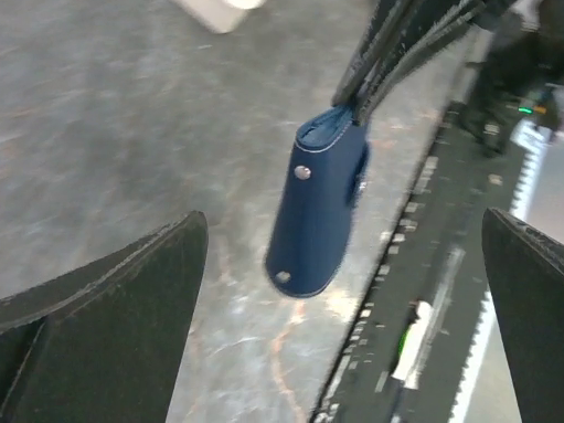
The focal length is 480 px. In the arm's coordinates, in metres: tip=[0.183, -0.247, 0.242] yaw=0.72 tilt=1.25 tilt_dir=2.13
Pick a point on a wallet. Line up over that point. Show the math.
Wallet: pixel (318, 208)
Spot straight below the gripper: (206, 281)
Error right in the picture: about 0.019 m
Error up in the picture: about 0.020 m
Picture right, in the arm's axes = (cos(yaw), sin(yaw)) = (cos(0.72), sin(0.72)) = (0.752, 0.659)
Picture up, in the arm's axes = (-sin(yaw), cos(yaw)) = (-0.659, 0.752)
Move = error right * picture right + error up * picture up = 0.019 * (0.752, 0.659) + 0.020 * (-0.659, 0.752) = (0.001, 0.028) m
Goal = tip + move = (0.183, -0.247) + (0.001, 0.028) = (0.184, -0.219) m
Length of the move = sqrt(0.001^2 + 0.028^2) = 0.028 m
Lined up before the move (within 0.02 m)? 0.028 >= 0.02, so no
